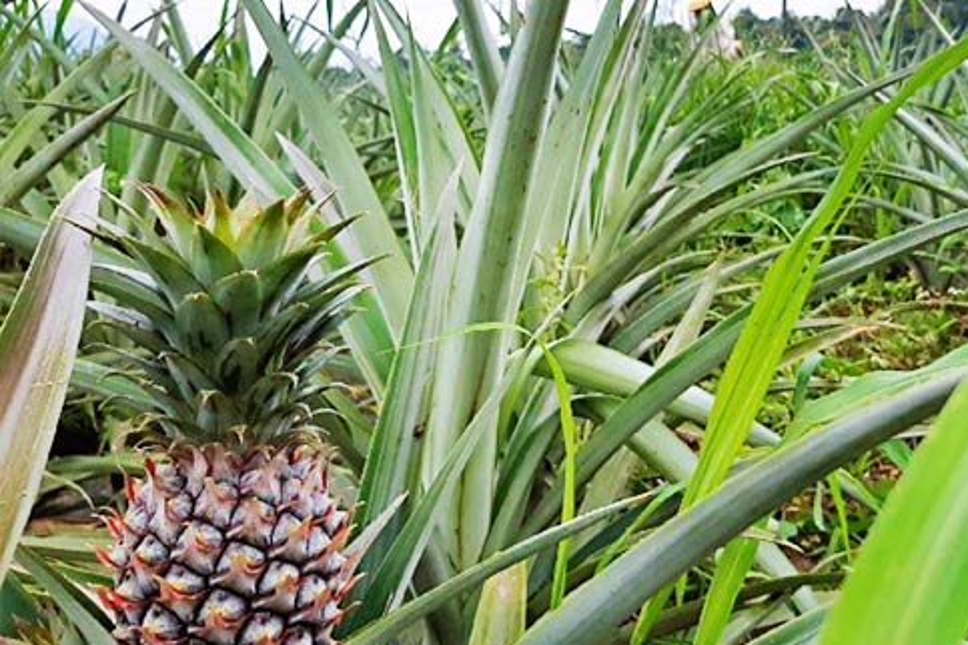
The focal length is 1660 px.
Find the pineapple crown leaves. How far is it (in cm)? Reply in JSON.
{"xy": [225, 317], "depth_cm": 76.4}
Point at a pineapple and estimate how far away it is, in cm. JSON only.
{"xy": [227, 451], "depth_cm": 79.1}
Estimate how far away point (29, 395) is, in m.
0.75
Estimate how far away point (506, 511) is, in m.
1.00
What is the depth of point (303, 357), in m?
0.81
